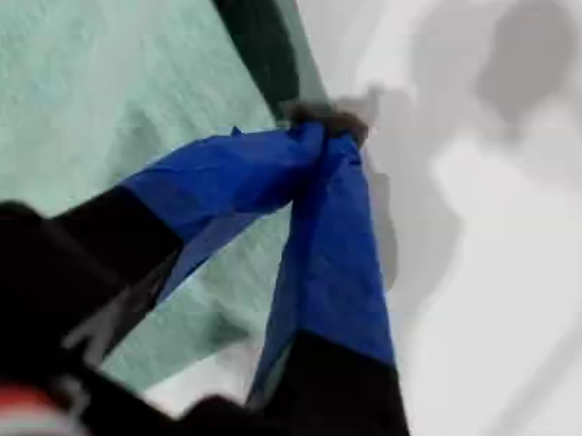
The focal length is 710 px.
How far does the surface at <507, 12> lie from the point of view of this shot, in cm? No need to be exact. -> Around 23 cm.
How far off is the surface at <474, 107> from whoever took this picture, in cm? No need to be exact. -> That's 24 cm.
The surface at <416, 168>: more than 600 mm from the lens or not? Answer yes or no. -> No.
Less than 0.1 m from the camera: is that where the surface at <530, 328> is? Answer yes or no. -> No.
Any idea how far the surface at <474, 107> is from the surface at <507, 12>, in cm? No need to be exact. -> Estimated: 3 cm.
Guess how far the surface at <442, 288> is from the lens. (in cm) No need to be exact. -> About 25 cm.
